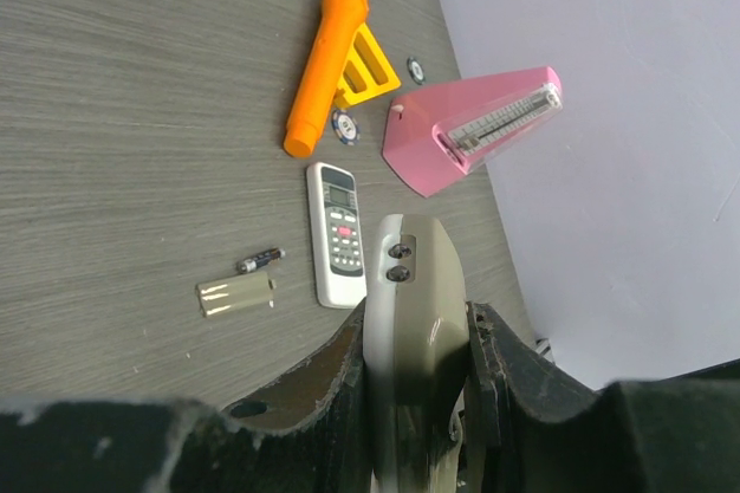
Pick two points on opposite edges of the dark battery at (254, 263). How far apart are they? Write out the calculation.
Physical span ~ 4.1 cm
Edges: (237, 270), (284, 251)
Span in pixels = sqrt((284 - 237)**2 + (270 - 251)**2) = 51 px
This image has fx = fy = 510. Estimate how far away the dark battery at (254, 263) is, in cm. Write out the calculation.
Distance = focal length * physical span / span in pixels = 510 * 4.1 / 51 = 41.0 cm
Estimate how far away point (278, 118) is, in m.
0.459
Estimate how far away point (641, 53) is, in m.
0.765
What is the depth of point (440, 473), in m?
0.113
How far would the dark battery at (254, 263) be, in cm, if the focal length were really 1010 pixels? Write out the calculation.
Distance = focal length * physical span / span in pixels = 1010 * 4.1 / 51 = 81.2 cm
